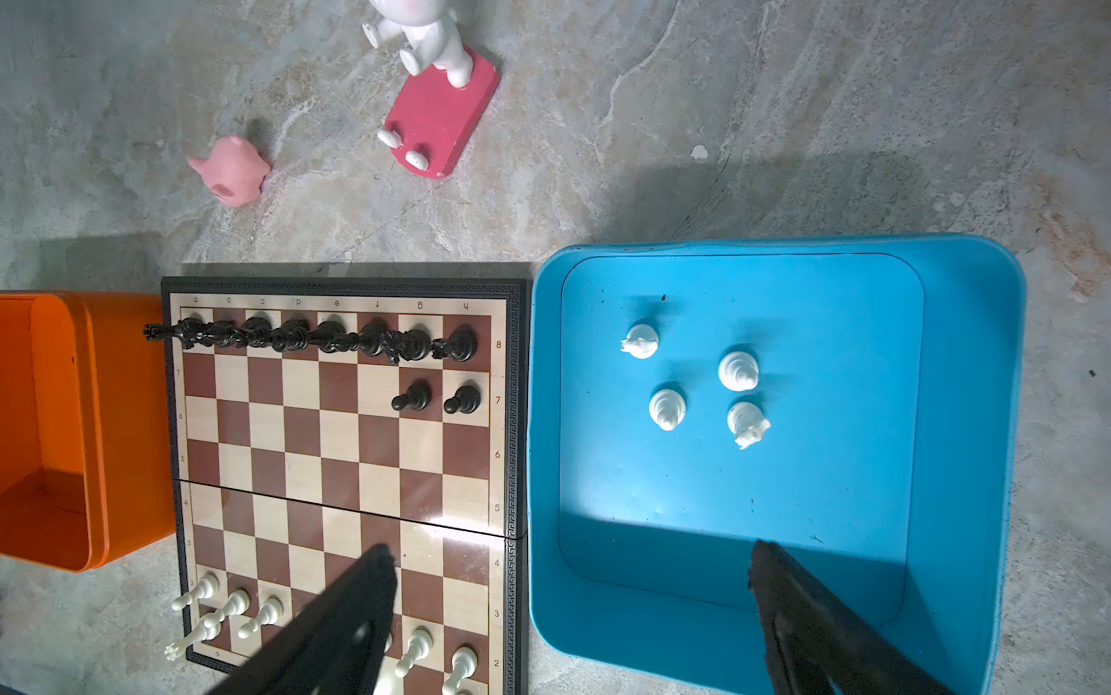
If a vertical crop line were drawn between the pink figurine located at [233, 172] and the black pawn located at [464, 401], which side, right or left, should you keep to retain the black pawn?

Right

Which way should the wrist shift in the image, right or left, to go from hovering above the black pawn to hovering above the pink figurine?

Left

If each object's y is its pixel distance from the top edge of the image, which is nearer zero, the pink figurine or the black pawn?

The pink figurine

